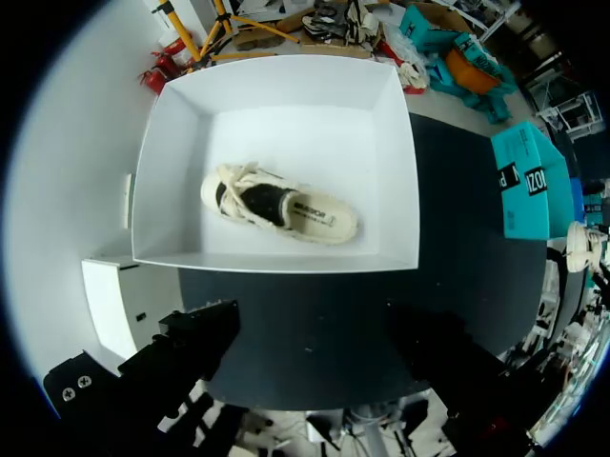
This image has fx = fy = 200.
Work out how far the point at (445,173) is from the cream shoe at pixel (280,204). Answer in cm.
35.1
Need the farther of the point at (378,89) and the point at (435,138) from the camera.
point at (435,138)
Please determine whether the cream shoe at pixel (280,204) is closer to the camera than the point at (270,313). True or false?
true
From where the camera stands, is the point at (445,173) or the point at (172,175) closer?
point at (172,175)
please estimate depth for the point at (294,389)
Answer in cm.
34.7
How far into the scene is the point at (220,191), counting from the camera (cm)?
28.4
